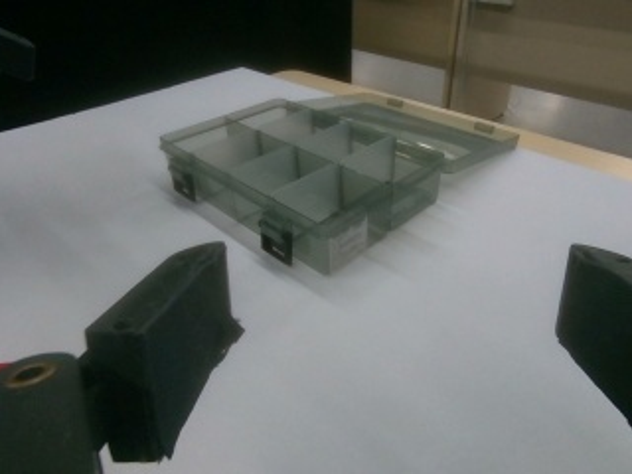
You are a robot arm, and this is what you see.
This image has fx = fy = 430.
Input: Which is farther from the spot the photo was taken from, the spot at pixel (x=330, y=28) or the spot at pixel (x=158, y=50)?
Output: the spot at pixel (x=330, y=28)
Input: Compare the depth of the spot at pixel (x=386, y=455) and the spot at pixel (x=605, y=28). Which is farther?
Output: the spot at pixel (x=605, y=28)
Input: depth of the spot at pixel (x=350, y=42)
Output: 1.61 meters
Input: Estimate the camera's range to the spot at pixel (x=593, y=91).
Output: 1.39 meters
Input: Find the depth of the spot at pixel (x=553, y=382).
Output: 0.20 meters
